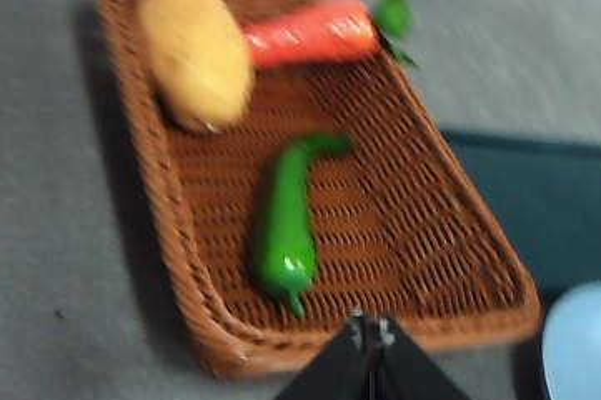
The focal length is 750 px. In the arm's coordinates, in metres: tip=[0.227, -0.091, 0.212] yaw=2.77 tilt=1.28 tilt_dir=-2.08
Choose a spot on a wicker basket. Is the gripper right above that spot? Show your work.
Wicker basket: pixel (413, 247)
Going straight down, the gripper lands: below the image
Error right in the image ~ 0.108 m
Error up in the image ~ 0.238 m
Image right, in the arm's axes = (cos(yaw), sin(yaw)) = (cos(2.77), sin(2.77)) = (-0.932, 0.363)
Image up, in the arm's axes = (-sin(yaw), cos(yaw)) = (-0.363, -0.932)
Move = error right * image right + error up * image up = 0.108 * (-0.932, 0.363) + 0.238 * (-0.363, -0.932) = (-0.187, -0.183) m
New position = tip + move = (0.227, -0.091) + (-0.187, -0.183) = (0.040, -0.274) m
Distance to move = sqrt((-0.187)**2 + (-0.183)**2) = 0.262 m
Lined up (within 0.02 m)? 0.262 >= 0.02, so no
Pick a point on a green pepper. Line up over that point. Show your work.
Green pepper: pixel (283, 244)
Going straight down, the gripper lands: below the image
Error right in the image ~ 0.023 m
Error up in the image ~ 0.185 m
Image right, in the arm's axes = (cos(yaw), sin(yaw)) = (cos(2.77), sin(2.77)) = (-0.932, 0.363)
Image up, in the arm's axes = (-sin(yaw), cos(yaw)) = (-0.363, -0.932)
Move = error right * image right + error up * image up = 0.023 * (-0.932, 0.363) + 0.185 * (-0.363, -0.932) = (-0.089, -0.164) m
New position = tip + move = (0.227, -0.091) + (-0.089, -0.164) = (0.138, -0.255) m
Distance to move = sqrt((-0.089)**2 + (-0.164)**2) = 0.187 m
Lined up to begin with (within 0.02 m)? 0.187 >= 0.02, so no
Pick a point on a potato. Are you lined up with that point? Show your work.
Potato: pixel (198, 50)
Going straight down, the gripper lands: below the image
Error right in the image ~ -0.045 m
Error up in the image ~ 0.278 m
Image right, in the arm's axes = (cos(yaw), sin(yaw)) = (cos(2.77), sin(2.77)) = (-0.932, 0.363)
Image up, in the arm's axes = (-sin(yaw), cos(yaw)) = (-0.363, -0.932)
Move = error right * image right + error up * image up = -0.045 * (-0.932, 0.363) + 0.278 * (-0.363, -0.932) = (-0.059, -0.275) m
New position = tip + move = (0.227, -0.091) + (-0.059, -0.275) = (0.168, -0.366) m
Distance to move = sqrt((-0.059)**2 + (-0.275)**2) = 0.281 m
Lined up (within 0.02 m)? 0.281 >= 0.02, so no
